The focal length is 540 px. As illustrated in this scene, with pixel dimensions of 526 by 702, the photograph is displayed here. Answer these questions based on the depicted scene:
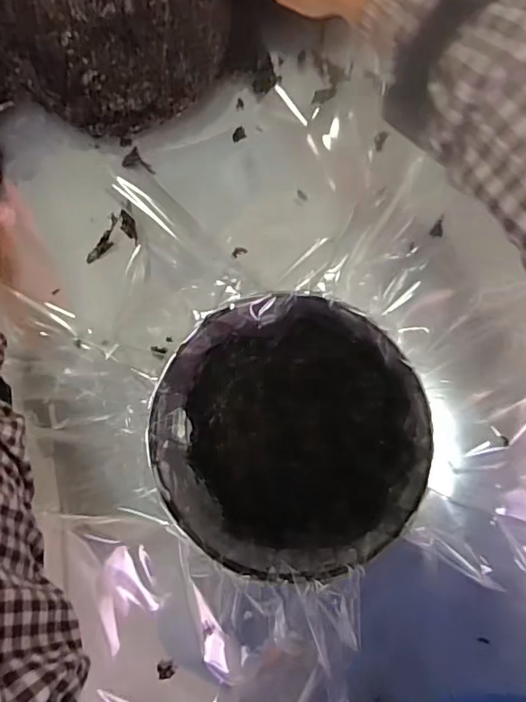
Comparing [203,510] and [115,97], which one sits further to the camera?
[115,97]

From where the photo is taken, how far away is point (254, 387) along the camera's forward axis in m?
0.45

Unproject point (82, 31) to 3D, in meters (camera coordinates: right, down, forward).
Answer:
(-0.146, -0.258, 0.438)

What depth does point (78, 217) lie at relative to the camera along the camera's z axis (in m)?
0.50

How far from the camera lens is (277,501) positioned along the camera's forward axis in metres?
0.43

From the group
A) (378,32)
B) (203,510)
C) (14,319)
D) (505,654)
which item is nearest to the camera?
(378,32)

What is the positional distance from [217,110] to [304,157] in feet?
0.29

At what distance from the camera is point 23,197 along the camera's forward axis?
1.707 feet

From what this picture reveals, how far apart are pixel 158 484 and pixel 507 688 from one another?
0.33 m

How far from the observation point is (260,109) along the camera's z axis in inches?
19.11

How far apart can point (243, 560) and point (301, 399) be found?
135mm

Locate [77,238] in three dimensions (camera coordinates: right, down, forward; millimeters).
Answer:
(-175, -106, 509)

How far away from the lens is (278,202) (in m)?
0.51

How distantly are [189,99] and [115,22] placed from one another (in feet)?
0.26

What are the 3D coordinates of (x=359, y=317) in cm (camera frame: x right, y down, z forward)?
(6.4, -2.2, 35.9)

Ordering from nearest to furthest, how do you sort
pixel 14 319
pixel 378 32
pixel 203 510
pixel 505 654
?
1. pixel 378 32
2. pixel 203 510
3. pixel 505 654
4. pixel 14 319

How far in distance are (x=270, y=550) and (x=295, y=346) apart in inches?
6.30

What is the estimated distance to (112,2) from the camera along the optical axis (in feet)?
1.41

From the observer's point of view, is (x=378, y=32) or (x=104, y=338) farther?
(x=104, y=338)

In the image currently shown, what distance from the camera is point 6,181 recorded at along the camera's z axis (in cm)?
50.9

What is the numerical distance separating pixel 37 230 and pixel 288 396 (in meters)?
0.30

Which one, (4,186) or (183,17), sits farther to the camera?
(4,186)

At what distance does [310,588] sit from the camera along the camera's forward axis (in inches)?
13.42
